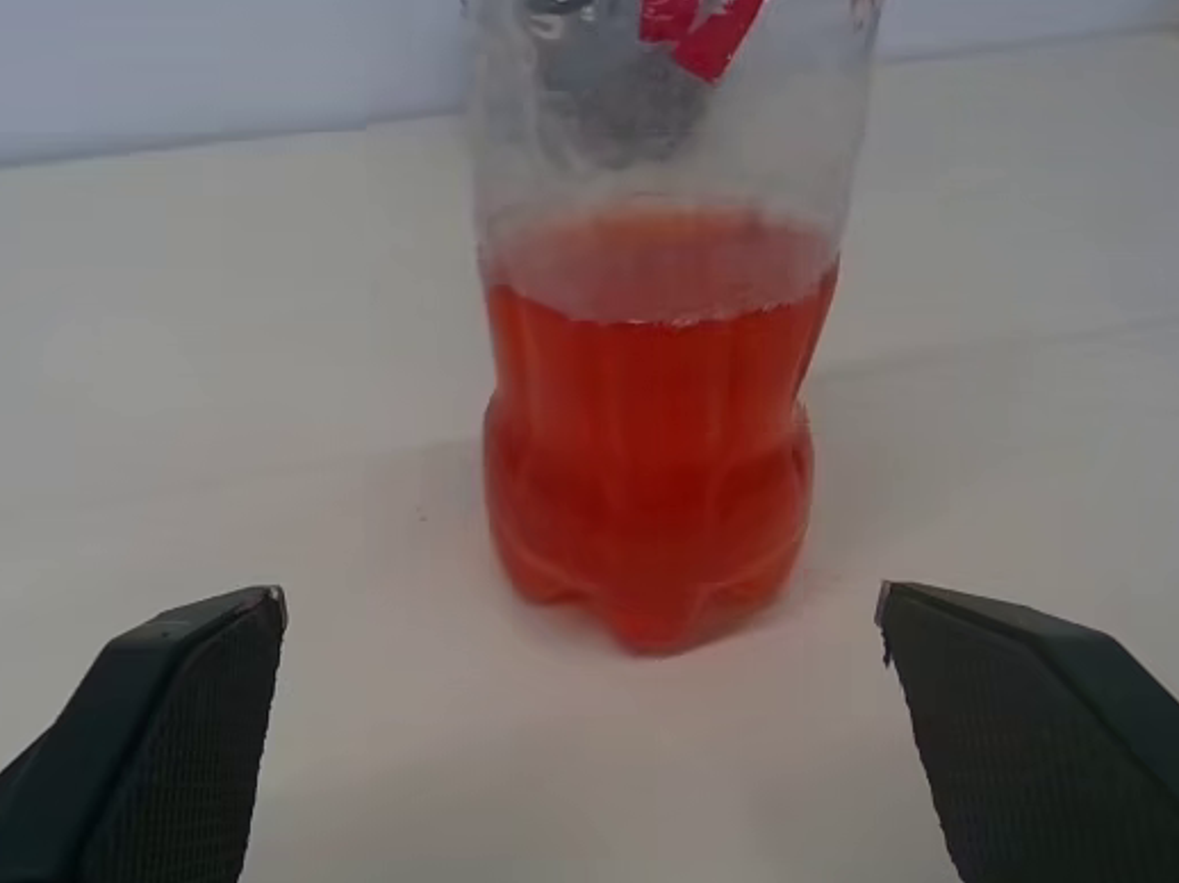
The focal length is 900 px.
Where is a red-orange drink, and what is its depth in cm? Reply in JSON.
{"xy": [656, 333], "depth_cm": 13.8}
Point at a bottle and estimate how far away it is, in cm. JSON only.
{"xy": [677, 504], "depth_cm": 15.8}
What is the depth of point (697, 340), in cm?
13.9
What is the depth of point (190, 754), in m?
0.074
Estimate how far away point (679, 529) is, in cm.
16.1
